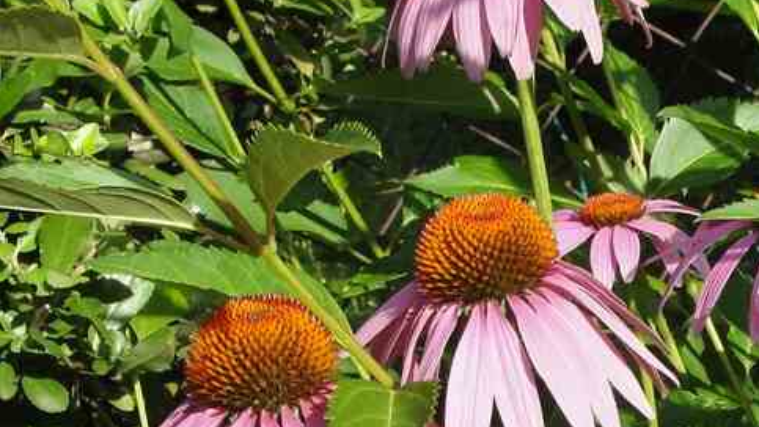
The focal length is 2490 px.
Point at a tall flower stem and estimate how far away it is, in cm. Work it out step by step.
Location: (533, 146)
Edges: (522, 79), (546, 218)
Size in the image = √((546 - 522)² + (218 - 79)²) = 141 px
Physical size ≈ 3.6 cm
Depth = focal length × physical size / size in the image = 2490 × 3.6 / 141 = 63.6 cm
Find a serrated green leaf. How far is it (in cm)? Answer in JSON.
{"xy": [62, 195], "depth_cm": 51.0}
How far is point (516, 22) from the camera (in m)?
0.638
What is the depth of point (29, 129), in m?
0.739
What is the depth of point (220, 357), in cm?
54.9
